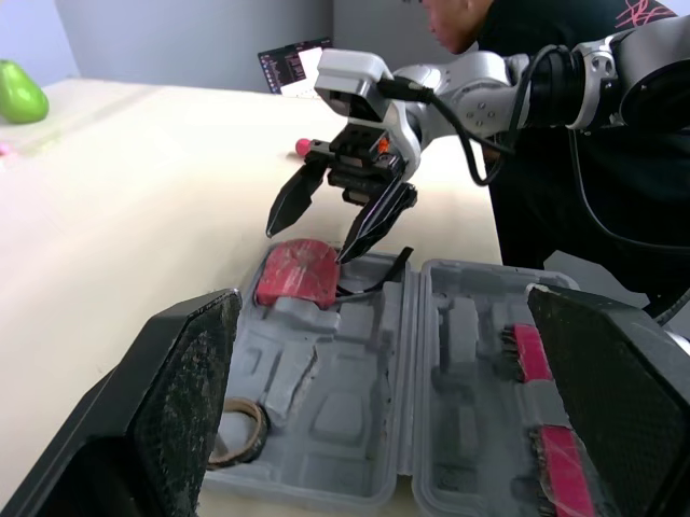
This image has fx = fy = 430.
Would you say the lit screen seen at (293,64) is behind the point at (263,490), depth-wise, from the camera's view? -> yes
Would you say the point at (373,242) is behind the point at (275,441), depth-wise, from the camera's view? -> yes
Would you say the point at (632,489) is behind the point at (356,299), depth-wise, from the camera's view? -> no
